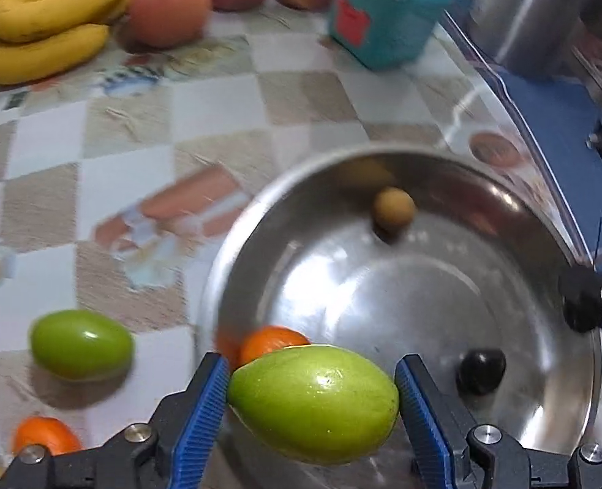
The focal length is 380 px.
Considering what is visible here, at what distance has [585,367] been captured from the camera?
0.566 feet

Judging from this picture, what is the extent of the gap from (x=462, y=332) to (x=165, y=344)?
0.166 metres

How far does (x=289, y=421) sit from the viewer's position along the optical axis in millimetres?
94

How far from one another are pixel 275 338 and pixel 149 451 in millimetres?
98

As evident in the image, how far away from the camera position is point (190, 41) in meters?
0.280

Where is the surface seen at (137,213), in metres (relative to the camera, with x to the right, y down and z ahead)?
(-0.097, -0.019, 0.209)

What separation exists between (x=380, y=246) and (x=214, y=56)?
7.93 inches

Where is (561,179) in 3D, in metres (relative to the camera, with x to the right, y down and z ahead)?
(0.229, -0.060, 0.272)

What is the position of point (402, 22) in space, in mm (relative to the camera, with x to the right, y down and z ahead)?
(76, -170, 243)

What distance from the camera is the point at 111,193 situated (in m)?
0.212

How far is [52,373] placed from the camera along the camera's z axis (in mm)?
145

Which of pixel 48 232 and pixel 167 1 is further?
pixel 167 1

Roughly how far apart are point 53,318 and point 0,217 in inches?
4.40

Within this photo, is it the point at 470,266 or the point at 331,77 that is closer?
the point at 470,266

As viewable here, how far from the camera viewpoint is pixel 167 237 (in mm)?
205

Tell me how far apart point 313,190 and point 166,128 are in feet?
0.378

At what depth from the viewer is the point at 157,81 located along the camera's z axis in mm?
254

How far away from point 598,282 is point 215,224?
199 millimetres

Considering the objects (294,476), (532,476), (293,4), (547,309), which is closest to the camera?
(532,476)

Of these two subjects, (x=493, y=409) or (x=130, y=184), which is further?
(x=130, y=184)

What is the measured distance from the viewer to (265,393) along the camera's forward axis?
0.098m

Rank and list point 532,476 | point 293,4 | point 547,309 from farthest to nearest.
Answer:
point 293,4, point 547,309, point 532,476

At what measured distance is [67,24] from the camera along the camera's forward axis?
22.8 cm
